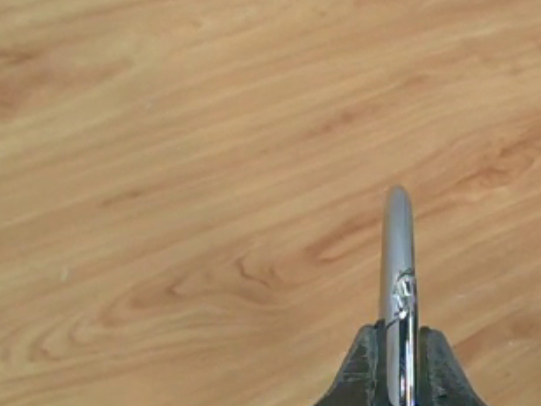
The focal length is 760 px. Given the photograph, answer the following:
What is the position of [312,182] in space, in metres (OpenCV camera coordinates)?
(0.028, -0.012, 0.477)

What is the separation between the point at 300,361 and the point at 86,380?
4.28 inches

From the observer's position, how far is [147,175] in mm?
472

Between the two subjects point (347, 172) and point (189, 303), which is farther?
point (347, 172)

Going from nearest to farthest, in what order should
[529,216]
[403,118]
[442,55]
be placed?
[529,216]
[403,118]
[442,55]

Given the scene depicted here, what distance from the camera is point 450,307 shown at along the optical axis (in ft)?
1.42

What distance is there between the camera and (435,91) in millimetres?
526

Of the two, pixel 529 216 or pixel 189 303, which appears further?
pixel 529 216

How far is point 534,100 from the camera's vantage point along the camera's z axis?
0.53 metres

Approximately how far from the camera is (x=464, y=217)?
0.47 m

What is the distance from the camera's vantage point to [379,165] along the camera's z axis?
48.8 cm

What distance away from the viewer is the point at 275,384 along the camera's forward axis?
40.4 cm

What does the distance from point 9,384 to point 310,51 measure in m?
0.29

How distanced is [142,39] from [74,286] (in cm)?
18.6

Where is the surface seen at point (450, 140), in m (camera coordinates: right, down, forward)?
(0.123, -0.042, 0.503)

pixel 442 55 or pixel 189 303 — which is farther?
pixel 442 55

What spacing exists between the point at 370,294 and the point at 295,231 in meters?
0.06

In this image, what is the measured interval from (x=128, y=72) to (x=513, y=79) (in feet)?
0.88

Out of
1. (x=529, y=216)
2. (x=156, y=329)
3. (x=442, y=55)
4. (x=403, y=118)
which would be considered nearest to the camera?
(x=156, y=329)

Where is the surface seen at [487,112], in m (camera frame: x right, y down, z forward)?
(0.153, -0.064, 0.519)

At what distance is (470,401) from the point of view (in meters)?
0.10

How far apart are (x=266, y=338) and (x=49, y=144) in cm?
17.7

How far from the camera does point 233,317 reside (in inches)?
16.70
